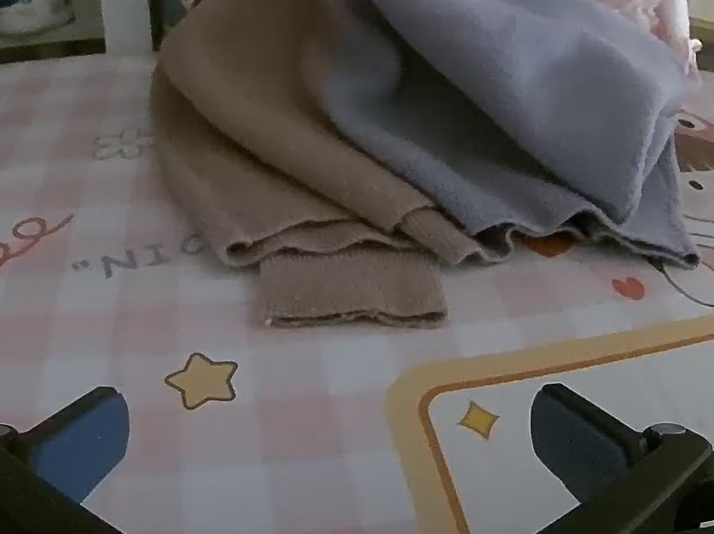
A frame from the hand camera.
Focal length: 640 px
Prompt: Thinking about their actual sizes, which is smaller, the lavender garment at (x=502, y=90) or the ribbed cuff at (x=388, y=287)?
(1) the ribbed cuff
(2) the lavender garment
Response: 1

Prompt: Using the lavender garment at (x=502, y=90) as the anchor, say whether the ribbed cuff at (x=388, y=287) is right or left of it in the image.
(1) left
(2) right
Response: 1

Prompt: If the robot picked up the lavender garment at (x=502, y=90), would it need to carry it left or right to reach the beige garment at (x=345, y=240)?
(1) right
(2) left
Response: 2

Prompt: Compared to the lavender garment at (x=502, y=90), is the beige garment at (x=345, y=240) down or up on screen?
(1) up
(2) down
Response: 2

Prompt: Direction in the image for moving the lavender garment at (x=502, y=90) to the ribbed cuff at (x=388, y=287)? Pick up or down.
(1) down
(2) up
Response: 1

